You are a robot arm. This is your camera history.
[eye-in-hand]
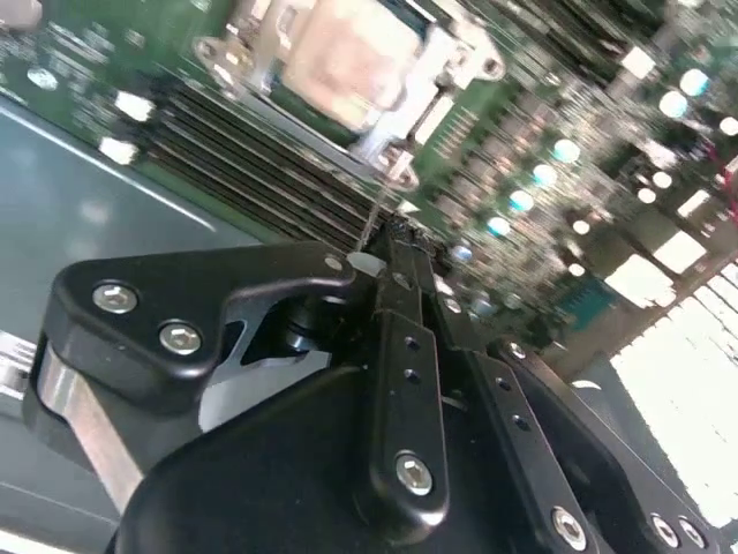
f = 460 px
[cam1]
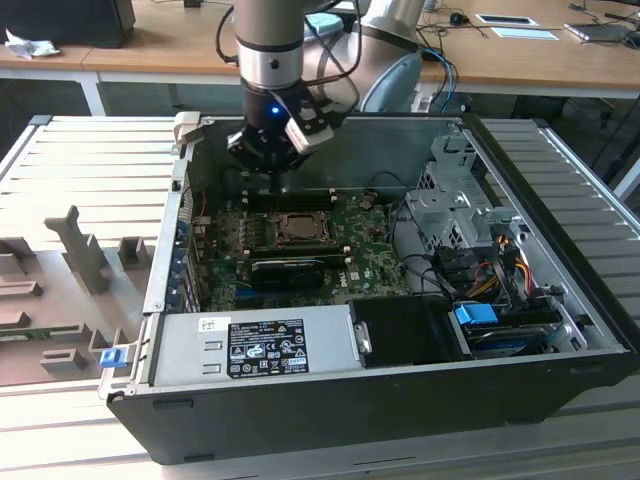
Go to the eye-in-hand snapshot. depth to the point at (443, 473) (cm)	6.4
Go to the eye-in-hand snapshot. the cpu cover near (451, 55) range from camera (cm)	16.9
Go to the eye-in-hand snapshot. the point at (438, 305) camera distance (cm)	12.3
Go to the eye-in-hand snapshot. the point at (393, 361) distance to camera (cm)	8.3
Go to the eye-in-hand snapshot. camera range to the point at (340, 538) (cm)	5.7
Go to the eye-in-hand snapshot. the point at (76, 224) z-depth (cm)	16.3
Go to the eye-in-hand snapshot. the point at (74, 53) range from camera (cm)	17.7
